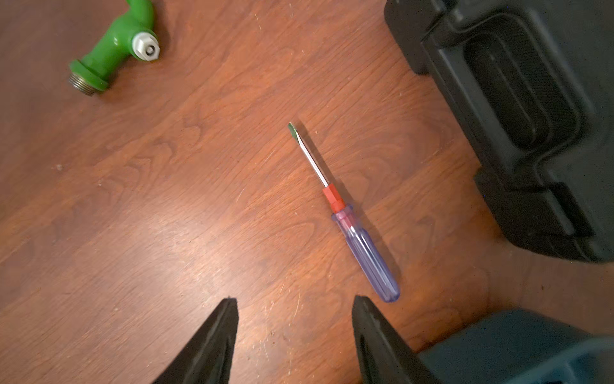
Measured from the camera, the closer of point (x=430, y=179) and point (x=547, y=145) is point (x=547, y=145).
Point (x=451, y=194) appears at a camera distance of 18.8 cm.
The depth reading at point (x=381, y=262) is 17.8 cm.
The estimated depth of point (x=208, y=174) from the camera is 20.1 cm.
